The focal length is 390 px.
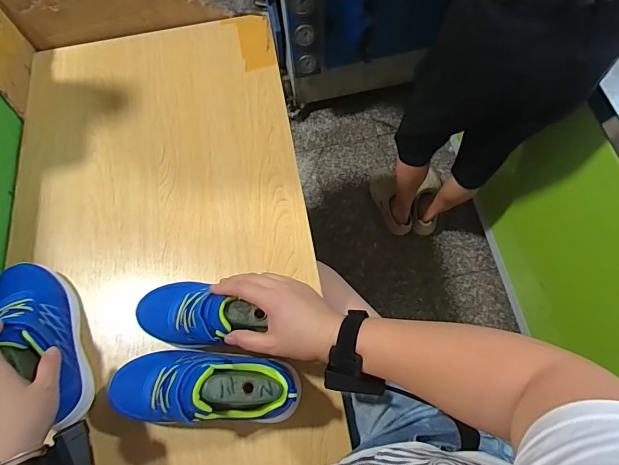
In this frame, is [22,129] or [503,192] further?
[503,192]

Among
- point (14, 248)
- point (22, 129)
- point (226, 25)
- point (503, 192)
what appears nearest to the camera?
point (14, 248)

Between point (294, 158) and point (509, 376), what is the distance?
438 mm

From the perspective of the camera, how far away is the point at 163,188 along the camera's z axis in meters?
0.635

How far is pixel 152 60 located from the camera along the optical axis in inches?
28.75

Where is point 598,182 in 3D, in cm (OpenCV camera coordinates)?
(59.0, -10.1, 80.4)

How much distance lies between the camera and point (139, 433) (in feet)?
1.626

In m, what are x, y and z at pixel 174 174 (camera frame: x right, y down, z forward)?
(-0.224, -0.097, 0.647)

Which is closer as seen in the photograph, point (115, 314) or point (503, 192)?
point (115, 314)

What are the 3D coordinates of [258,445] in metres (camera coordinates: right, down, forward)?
(-0.063, 0.263, 0.485)

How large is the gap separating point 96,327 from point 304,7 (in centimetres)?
98.1

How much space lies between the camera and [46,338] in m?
0.487

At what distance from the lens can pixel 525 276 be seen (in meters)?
1.151

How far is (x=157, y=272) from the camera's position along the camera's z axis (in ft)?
1.913

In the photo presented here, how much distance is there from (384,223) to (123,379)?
106.1cm

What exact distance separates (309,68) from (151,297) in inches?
39.55

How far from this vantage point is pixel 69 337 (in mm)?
520

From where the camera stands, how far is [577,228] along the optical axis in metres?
0.905

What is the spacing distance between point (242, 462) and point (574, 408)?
0.374m

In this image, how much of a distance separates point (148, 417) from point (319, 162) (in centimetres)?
119.3

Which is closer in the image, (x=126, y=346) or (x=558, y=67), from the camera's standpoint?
(x=126, y=346)

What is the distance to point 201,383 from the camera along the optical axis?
420 millimetres

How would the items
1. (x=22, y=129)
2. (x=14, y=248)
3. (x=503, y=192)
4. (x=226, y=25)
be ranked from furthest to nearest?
(x=503, y=192)
(x=226, y=25)
(x=22, y=129)
(x=14, y=248)
